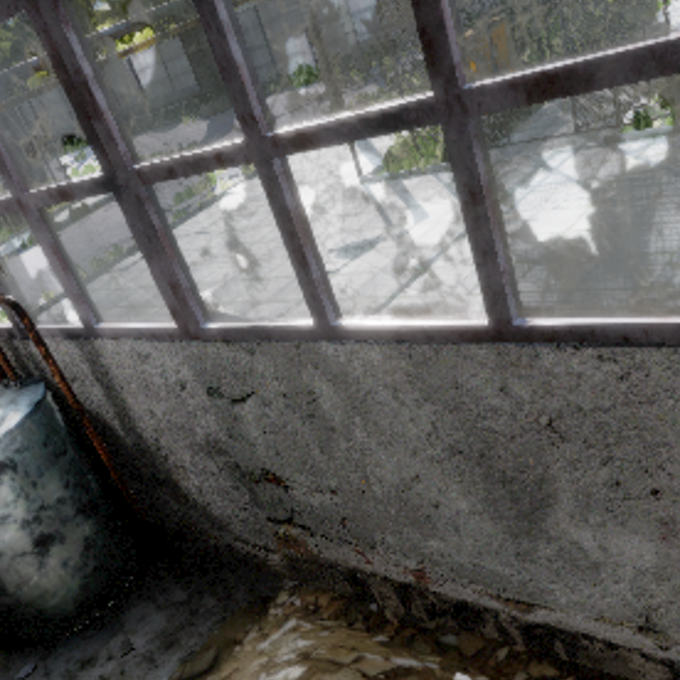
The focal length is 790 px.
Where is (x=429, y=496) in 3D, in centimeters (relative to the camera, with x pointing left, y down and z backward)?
(-62, 111, -539)

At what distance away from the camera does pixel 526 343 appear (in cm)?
432

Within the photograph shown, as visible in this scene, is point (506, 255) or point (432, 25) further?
point (506, 255)

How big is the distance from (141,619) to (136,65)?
168 feet

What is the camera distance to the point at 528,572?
5180 millimetres

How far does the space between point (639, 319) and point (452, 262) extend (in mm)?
9668

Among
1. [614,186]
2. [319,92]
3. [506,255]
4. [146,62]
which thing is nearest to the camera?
[506,255]

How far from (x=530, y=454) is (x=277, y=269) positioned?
40.2 feet

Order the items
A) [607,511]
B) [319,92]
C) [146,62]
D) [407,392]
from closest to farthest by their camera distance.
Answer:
1. [607,511]
2. [407,392]
3. [319,92]
4. [146,62]

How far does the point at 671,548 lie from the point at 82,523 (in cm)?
555

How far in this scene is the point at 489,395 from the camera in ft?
15.1

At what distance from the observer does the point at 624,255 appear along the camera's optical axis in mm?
11572

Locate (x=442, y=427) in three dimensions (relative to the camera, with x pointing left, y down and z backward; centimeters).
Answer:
(-64, 58, -497)

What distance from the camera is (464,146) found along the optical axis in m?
4.00

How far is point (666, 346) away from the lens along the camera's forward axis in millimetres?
3843

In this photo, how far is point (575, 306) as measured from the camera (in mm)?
10655

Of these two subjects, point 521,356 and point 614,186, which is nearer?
point 521,356

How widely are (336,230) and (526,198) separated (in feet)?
13.7

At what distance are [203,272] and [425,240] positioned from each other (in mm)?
5652

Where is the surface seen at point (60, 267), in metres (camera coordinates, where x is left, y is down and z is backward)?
(2.36, -0.56, -6.78)

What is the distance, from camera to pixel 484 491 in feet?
16.5

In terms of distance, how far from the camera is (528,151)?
17752mm

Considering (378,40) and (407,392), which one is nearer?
(407,392)
